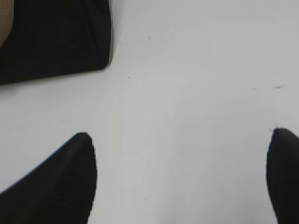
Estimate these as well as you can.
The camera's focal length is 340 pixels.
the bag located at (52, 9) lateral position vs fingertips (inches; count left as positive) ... +5
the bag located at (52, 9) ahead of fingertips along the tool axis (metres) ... 0.24
